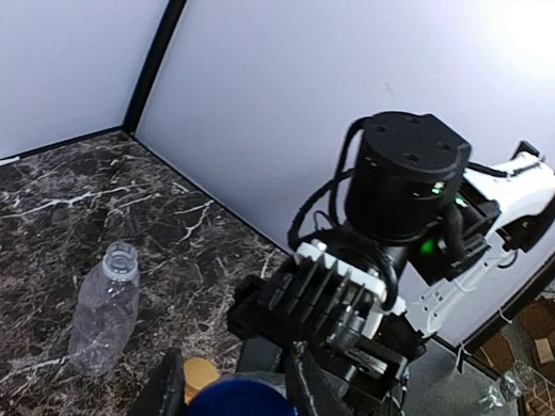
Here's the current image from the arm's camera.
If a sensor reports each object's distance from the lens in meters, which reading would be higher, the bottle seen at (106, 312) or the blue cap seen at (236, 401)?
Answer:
The bottle
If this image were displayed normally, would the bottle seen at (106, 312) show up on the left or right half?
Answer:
Left
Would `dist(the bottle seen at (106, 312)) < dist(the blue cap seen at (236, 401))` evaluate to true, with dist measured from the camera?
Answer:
No
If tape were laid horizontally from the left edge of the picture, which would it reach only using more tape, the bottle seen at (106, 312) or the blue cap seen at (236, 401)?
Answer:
The blue cap
